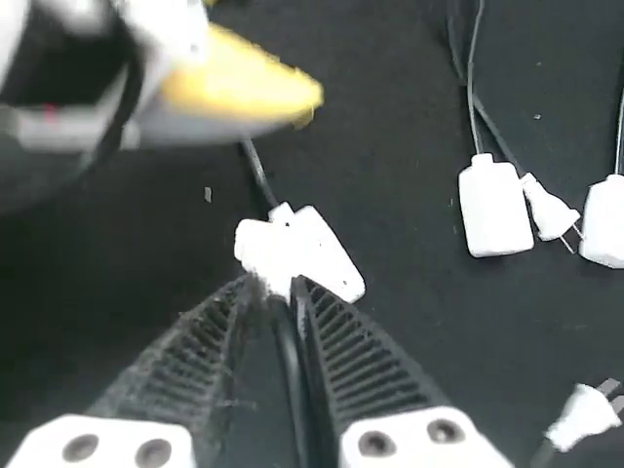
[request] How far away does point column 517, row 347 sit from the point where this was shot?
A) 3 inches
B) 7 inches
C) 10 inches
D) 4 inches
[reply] C
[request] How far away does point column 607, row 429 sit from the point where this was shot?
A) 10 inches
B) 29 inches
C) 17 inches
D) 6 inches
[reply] A
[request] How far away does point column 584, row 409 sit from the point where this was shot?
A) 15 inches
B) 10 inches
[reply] B
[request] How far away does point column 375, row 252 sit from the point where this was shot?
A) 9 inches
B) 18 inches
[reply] A
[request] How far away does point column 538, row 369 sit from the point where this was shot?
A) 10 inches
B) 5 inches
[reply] A
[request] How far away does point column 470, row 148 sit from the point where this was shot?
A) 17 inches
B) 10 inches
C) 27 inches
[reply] B
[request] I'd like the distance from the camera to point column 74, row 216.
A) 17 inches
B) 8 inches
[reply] B
